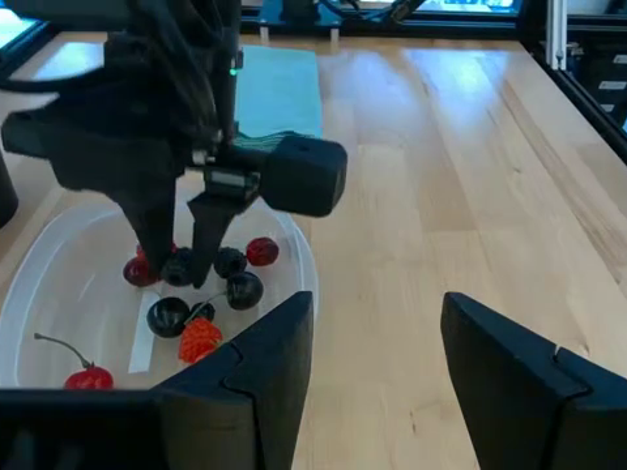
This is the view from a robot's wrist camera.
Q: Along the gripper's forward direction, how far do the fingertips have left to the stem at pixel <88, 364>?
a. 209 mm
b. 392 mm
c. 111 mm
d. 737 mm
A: c
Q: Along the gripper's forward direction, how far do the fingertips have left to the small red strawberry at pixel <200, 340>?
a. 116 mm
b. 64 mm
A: a
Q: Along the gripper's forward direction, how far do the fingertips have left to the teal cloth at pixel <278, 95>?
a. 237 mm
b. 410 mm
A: b
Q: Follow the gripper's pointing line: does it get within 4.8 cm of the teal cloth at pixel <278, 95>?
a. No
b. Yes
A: a
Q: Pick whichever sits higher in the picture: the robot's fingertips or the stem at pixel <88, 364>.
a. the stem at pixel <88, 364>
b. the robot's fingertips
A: b
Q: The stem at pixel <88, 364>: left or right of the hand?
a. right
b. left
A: b
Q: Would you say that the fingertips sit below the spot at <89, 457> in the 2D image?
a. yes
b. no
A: b
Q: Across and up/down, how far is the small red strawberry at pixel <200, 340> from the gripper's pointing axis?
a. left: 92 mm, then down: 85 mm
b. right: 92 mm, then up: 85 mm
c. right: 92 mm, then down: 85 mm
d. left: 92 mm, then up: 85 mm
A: a
